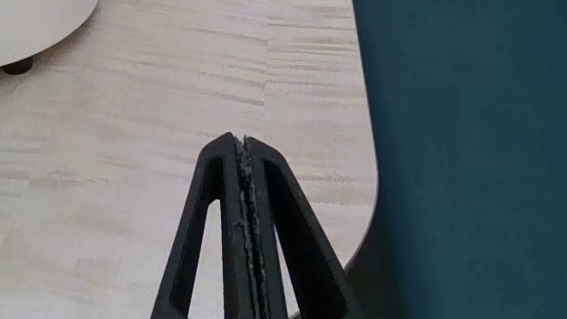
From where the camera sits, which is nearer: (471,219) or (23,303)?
(23,303)

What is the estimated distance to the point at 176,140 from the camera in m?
0.318

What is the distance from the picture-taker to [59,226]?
0.881 feet

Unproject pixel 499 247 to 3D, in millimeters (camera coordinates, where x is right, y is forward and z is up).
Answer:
(237, 666, -100)

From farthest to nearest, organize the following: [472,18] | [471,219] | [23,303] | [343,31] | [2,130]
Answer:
[472,18], [471,219], [343,31], [2,130], [23,303]

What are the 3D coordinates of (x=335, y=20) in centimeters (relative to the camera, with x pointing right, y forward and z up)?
(3.5, 41.8, 10.0)

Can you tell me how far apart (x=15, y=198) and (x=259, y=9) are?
233mm

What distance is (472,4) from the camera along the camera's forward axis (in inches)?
41.15

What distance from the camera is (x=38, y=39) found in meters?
0.346

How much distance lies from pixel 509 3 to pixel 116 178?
94.6 cm

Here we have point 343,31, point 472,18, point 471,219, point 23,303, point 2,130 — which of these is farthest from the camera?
point 472,18

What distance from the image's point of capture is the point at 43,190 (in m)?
0.282

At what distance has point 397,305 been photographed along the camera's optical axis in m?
0.616

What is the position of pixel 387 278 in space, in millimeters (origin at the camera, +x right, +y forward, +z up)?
(113, 645, -134)

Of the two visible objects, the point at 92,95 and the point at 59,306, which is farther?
the point at 92,95

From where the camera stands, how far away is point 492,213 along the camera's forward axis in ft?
2.300

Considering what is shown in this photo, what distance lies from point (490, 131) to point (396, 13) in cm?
30.4

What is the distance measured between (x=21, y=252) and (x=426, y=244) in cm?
49.2

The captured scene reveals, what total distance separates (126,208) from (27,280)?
0.061 m

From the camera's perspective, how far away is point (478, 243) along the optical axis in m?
0.666

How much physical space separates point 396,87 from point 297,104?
536mm

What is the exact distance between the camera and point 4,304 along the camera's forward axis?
236mm
